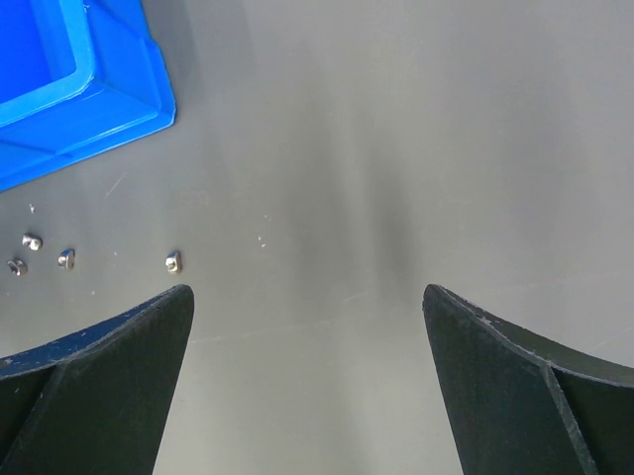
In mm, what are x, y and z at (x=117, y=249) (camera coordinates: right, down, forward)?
(-142, 6, 275)

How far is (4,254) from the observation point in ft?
0.965

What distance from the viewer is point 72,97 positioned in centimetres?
18.4

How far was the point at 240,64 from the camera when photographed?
253 millimetres

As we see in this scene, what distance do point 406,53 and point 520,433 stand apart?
21.8 centimetres

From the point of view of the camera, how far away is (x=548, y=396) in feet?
0.225

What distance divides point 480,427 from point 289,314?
166 millimetres

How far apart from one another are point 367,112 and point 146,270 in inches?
7.25

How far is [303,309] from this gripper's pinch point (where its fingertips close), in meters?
0.105

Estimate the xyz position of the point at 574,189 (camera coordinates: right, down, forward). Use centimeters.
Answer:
(14.6, -2.9, 21.8)

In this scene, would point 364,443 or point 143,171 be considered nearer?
point 364,443

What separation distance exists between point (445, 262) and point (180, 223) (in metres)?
0.175

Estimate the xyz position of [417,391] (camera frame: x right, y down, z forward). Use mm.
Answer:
(62, 93, 239)

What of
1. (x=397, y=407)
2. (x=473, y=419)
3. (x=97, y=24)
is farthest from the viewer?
(x=397, y=407)

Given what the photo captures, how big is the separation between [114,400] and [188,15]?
0.255m

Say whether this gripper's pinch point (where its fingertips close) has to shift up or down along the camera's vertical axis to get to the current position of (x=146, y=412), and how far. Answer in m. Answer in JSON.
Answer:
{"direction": "down", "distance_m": 0.029}

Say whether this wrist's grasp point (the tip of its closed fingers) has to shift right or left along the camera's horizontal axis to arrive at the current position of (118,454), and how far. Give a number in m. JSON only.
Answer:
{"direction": "left", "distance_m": 0.045}

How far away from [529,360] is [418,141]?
179 millimetres

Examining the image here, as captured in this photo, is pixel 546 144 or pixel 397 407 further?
pixel 397 407

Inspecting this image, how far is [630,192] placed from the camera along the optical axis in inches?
8.37

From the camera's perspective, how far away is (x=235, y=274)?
0.850ft

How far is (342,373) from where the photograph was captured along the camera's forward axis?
248 millimetres

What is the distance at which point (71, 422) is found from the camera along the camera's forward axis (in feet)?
0.253

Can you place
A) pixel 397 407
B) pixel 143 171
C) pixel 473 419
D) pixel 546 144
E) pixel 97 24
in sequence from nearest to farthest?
pixel 473 419 < pixel 97 24 < pixel 546 144 < pixel 397 407 < pixel 143 171

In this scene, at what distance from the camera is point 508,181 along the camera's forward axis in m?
0.225

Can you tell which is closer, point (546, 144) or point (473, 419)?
point (473, 419)

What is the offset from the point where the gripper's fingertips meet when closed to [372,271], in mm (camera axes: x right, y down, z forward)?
(38, -1, 93)
